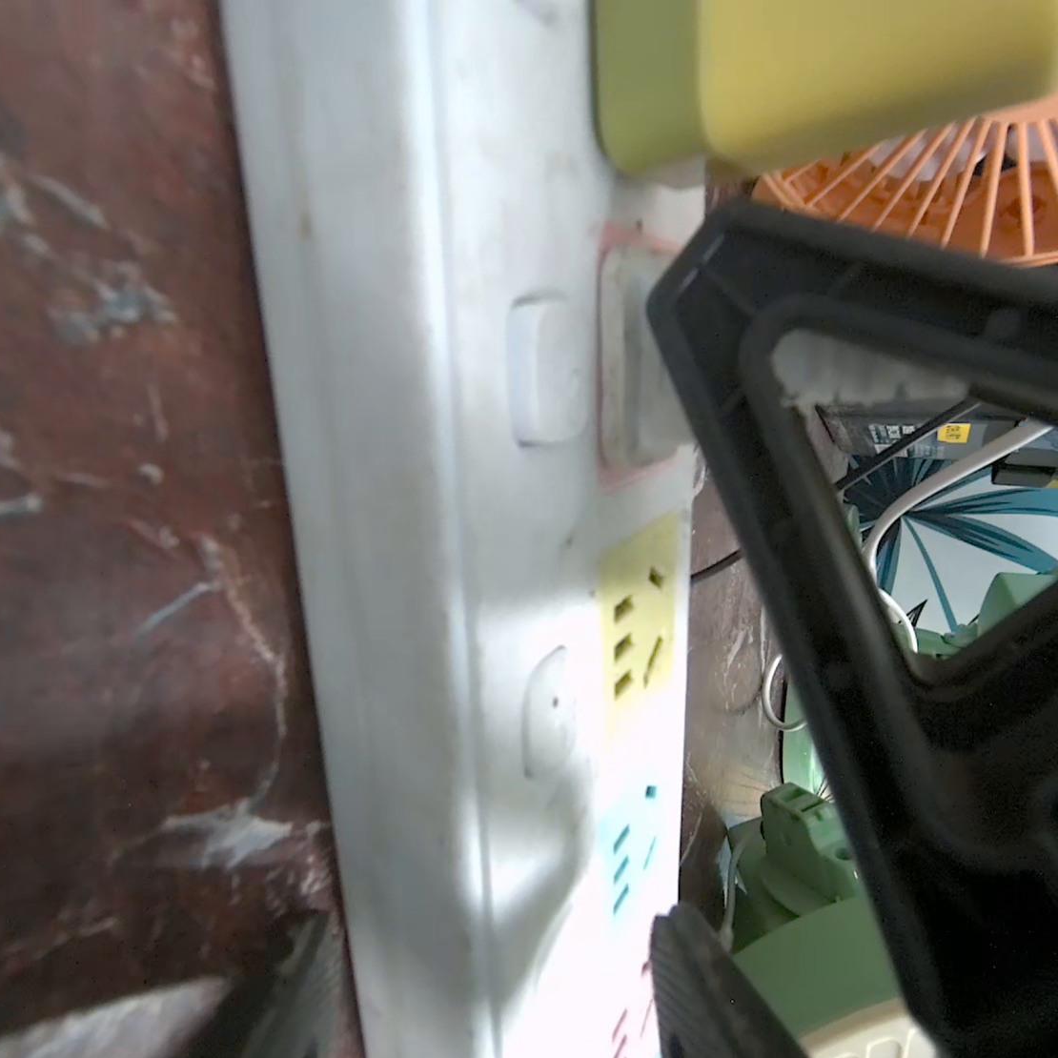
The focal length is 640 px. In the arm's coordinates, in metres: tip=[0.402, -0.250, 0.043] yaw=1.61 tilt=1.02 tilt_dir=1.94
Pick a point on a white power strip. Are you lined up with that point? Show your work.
White power strip: pixel (439, 204)
Going straight down, the gripper lands at: (492, 932)
Gap right in the picture ≈ -0.018 m
Gap up in the picture ≈ 0.088 m
Picture right, in the arm's axes = (cos(yaw), sin(yaw)) = (cos(1.61), sin(1.61)) = (-0.039, 0.999)
Picture up, in the arm's axes = (-sin(yaw), cos(yaw)) = (-0.999, -0.039)
Move = gap right × picture right + gap up × picture up = -0.018 × (-0.039, 0.999) + 0.088 × (-0.999, -0.039) = (-0.087, -0.021) m
New position = tip + move = (0.402, -0.250) + (-0.087, -0.021) = (0.315, -0.271) m
Length of the move = √((-0.087)² + (-0.021)²) = 0.089 m
Lined up (within 0.02 m)? 0.089 ≥ 0.02, so no
